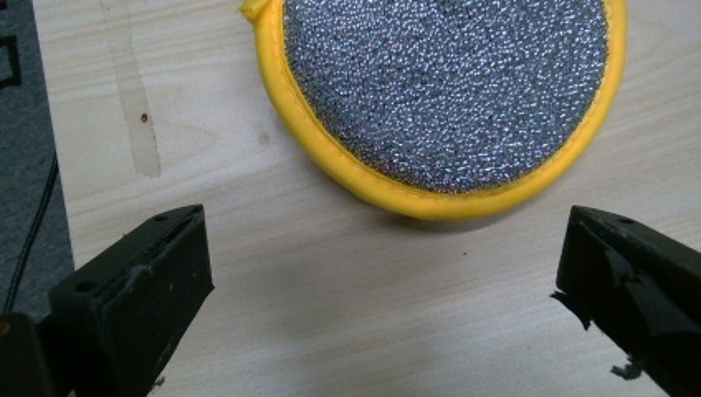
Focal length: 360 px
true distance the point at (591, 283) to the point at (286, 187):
100 mm
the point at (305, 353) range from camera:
129 mm
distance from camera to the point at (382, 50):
114 mm
